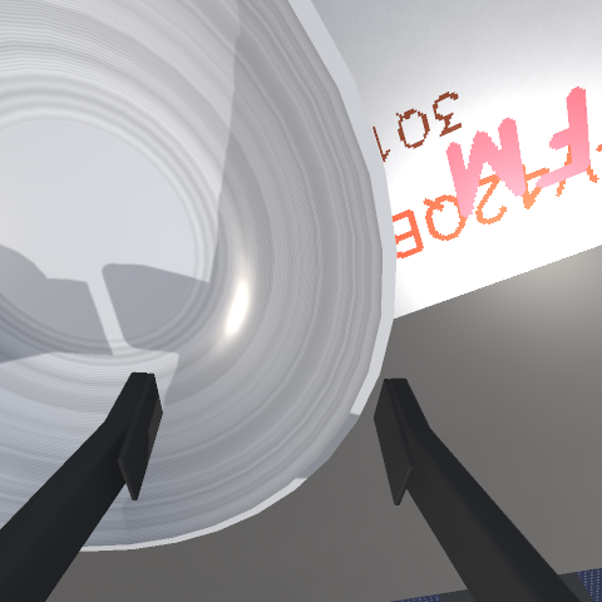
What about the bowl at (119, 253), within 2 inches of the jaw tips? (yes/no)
no
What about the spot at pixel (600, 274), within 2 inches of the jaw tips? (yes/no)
no
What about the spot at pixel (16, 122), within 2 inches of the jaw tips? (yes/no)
no
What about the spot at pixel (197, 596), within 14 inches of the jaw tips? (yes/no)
yes
